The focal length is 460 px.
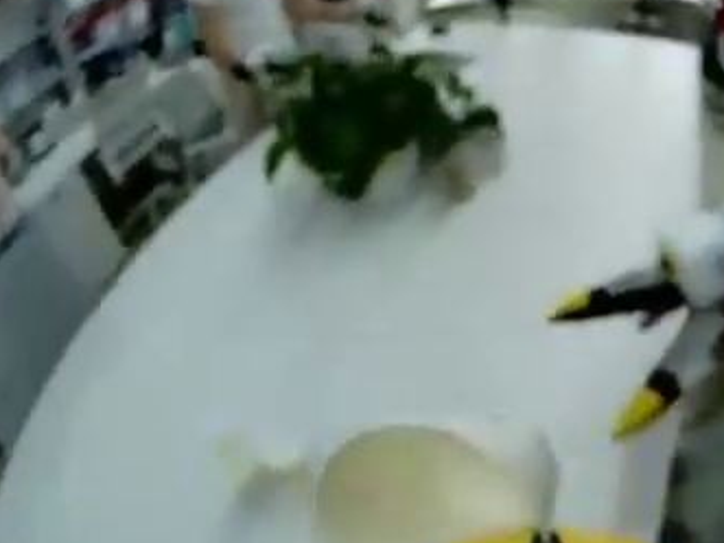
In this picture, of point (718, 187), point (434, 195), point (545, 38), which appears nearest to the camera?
point (434, 195)

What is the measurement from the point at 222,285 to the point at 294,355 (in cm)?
27.5

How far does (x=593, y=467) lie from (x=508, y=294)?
288 millimetres

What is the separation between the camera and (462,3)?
1.906 meters

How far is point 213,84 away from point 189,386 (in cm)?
212.2

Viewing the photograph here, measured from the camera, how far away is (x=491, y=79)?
1.266 meters

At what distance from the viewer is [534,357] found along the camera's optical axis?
1.840 ft

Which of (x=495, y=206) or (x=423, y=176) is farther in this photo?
(x=423, y=176)

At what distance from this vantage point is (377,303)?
0.719 meters

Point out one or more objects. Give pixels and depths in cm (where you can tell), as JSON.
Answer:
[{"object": "plant", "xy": [366, 121], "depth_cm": 72.0}, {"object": "white paper cup", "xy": [421, 495]}, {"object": "white table", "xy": [442, 307], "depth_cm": 67.3}]

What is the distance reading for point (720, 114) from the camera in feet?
7.546

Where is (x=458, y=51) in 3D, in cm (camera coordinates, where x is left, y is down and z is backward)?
(-28.5, -79.9, -154.1)

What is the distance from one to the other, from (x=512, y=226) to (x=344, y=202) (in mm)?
358

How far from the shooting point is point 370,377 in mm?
623

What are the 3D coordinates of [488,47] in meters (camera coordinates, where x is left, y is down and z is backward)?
(-0.391, -0.823, -1.520)

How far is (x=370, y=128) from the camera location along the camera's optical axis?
28.55 inches

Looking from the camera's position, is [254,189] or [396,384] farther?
[254,189]

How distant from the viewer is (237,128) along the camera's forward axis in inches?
80.83
